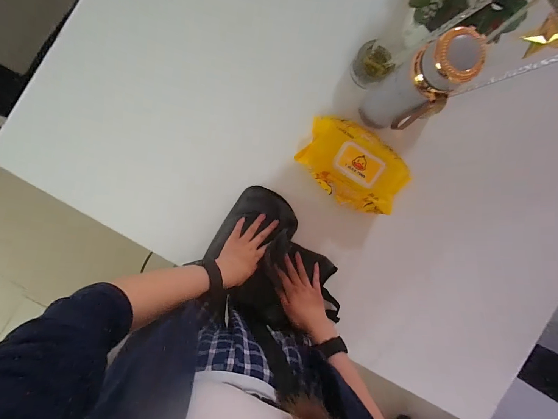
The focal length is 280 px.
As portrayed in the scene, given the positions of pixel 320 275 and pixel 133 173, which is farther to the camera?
pixel 133 173

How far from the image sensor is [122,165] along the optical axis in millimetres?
626

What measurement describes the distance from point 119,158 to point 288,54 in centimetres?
46.5

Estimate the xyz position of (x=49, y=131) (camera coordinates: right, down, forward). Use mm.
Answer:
(-447, -152, 545)

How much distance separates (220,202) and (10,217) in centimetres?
135.4

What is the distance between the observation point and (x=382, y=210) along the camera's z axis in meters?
0.556

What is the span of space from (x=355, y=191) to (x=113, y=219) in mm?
540

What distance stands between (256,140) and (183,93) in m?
0.206

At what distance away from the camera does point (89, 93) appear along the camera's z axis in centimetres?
56.5

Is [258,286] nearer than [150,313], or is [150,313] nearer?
[150,313]

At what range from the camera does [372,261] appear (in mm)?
631

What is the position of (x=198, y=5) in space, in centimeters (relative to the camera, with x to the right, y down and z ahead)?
(-17.7, -45.2, 62.0)

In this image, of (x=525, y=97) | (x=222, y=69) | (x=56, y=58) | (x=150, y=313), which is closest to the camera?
(x=150, y=313)

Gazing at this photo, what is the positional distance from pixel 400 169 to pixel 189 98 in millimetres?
515

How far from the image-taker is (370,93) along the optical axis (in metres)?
0.546

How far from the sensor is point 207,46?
2.178 ft

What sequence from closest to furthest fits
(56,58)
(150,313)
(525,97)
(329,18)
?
(150,313)
(525,97)
(56,58)
(329,18)

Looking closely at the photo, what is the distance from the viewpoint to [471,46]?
1.163ft

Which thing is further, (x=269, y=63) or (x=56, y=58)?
(x=269, y=63)

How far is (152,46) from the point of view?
61.1 cm

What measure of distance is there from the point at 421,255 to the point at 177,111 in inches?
24.99

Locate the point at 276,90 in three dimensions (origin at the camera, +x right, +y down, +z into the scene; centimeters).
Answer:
(-0.6, -30.4, 71.7)

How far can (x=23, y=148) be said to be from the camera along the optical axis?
52.7cm
